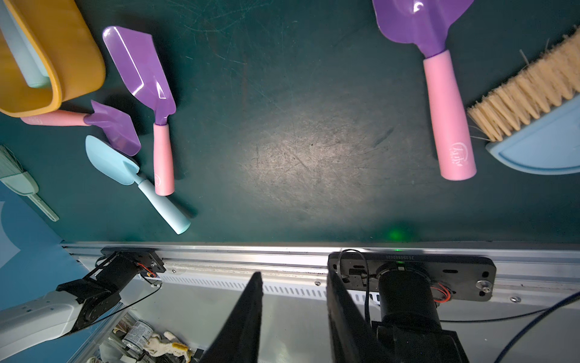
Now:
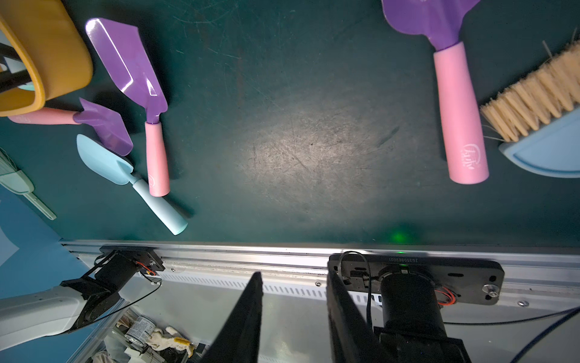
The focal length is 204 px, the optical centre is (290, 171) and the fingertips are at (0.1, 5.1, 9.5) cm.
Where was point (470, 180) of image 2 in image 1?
[459, 176]
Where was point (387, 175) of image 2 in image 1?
[383, 173]
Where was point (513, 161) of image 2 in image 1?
[499, 159]
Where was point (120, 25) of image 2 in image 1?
[135, 33]
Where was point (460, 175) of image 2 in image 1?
[450, 172]
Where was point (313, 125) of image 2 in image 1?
[313, 126]
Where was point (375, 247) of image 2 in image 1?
[373, 245]
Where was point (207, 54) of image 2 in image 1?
[215, 60]
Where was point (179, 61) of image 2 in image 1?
[188, 66]
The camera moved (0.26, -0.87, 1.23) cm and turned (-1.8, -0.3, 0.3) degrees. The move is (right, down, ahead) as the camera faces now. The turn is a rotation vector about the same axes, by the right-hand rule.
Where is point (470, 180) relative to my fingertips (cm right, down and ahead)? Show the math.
In image 1: (459, 176)
Lens distortion: small
With the camera's turn undone = (459, 176) rotated by (1.8, 0.3, -0.3) degrees = (461, 169)
Parallax in y = 169 - 180 = -11 px
Pixels from centre = 169 - 171 = -2 px
Depth = (focal length * move down - pixels from centre * move ahead) / parallax = (204 * (-0.87) - (-2) * 1.23) / (-11) = (-177.48 - (-2.46)) / (-11) = -175.02 / (-11) = 15.9 cm
Right of the camera = (x - centre x) * depth / focal length = (470 - 290) * 15.9 / 204 = 14.0 cm
Down from the camera = (y - centre y) * depth / focal length = (180 - 171) * 15.9 / 204 = 0.7 cm
From the fingertips = (right, down, depth) - fingertips = (14.0, 0.7, 15.9) - (0.1, 5.1, 9.5) = (13.9, -4.4, 6.4) cm
Between the fingers? no
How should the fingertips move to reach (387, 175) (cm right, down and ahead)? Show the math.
In image 1: (383, 173)
Lens distortion: small
With the camera's turn undone = (383, 173) rotated by (1.8, 0.3, -0.3) degrees = (384, 166)
Parallax in y = 166 - 175 = -9 px, too small to triangulate
Estimated depth: about 21.5 cm
Right of the camera = (x - centre x) * depth / focal length = (387 - 290) * 21.5 / 204 = 10.2 cm
Down from the camera = (y - centre y) * depth / focal length = (175 - 171) * 21.5 / 204 = 0.4 cm
From the fingertips = (right, down, depth) - fingertips = (10.2, 0.4, 21.5) - (0.1, 5.1, 9.5) = (10.1, -4.7, 12.0) cm
Between the fingers? no
